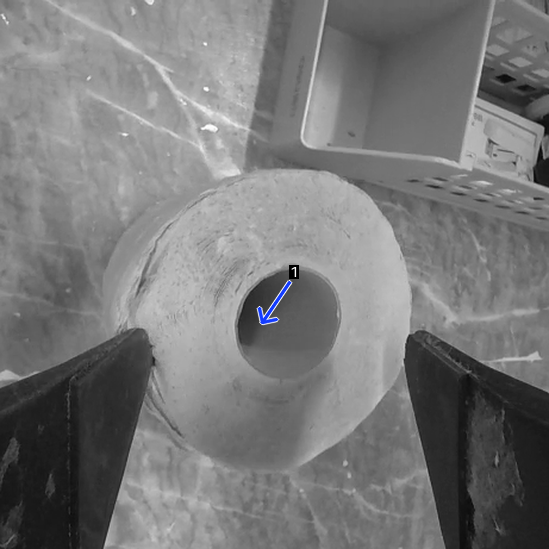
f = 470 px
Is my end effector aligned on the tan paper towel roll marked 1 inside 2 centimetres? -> No.
